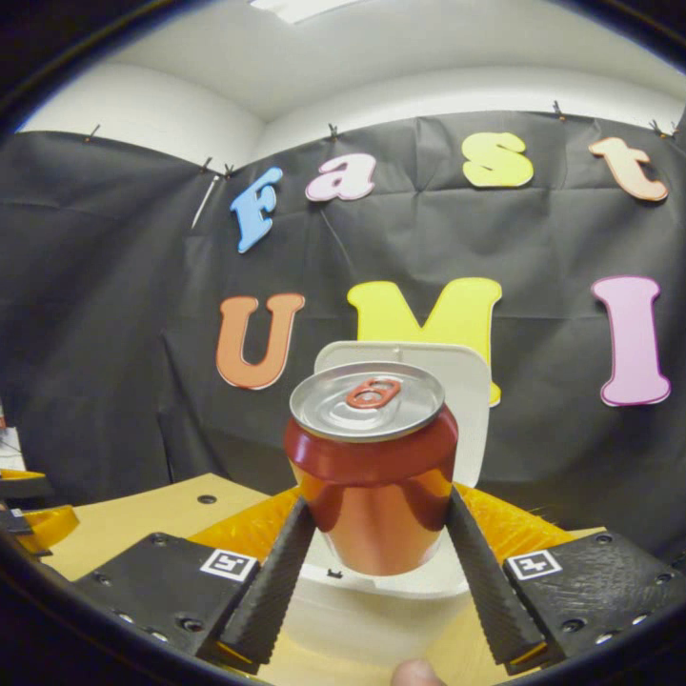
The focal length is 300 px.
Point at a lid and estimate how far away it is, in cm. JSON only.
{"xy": [365, 401], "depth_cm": 10.2}
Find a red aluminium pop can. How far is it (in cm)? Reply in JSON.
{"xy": [369, 441], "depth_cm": 8.6}
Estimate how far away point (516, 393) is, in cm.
55.1
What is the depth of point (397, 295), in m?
0.66
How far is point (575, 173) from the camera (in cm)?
52.6
